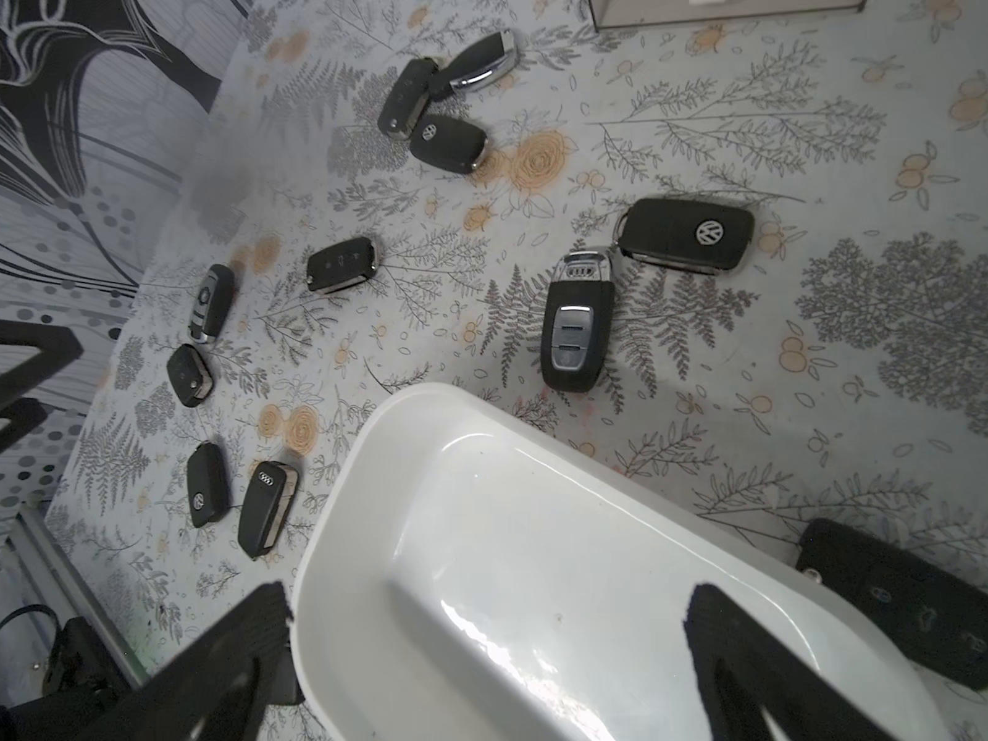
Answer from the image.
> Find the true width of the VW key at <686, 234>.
roughly 1.4 in
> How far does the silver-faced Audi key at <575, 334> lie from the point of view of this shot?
The silver-faced Audi key at <575, 334> sits about 9.4 in away.
